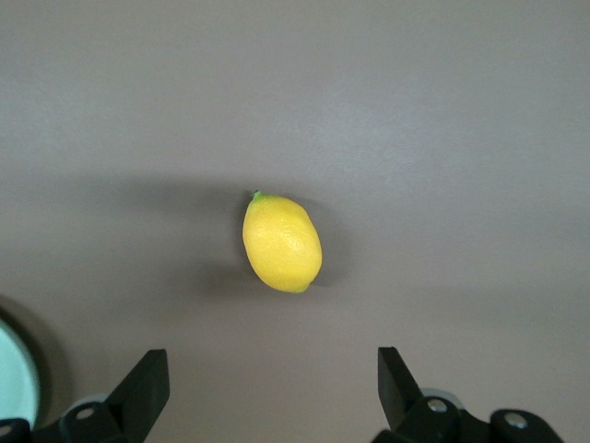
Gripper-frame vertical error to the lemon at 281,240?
33 millimeters up
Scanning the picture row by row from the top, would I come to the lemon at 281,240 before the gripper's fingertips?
yes
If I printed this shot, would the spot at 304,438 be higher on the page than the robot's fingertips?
no
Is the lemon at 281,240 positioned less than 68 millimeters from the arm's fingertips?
no
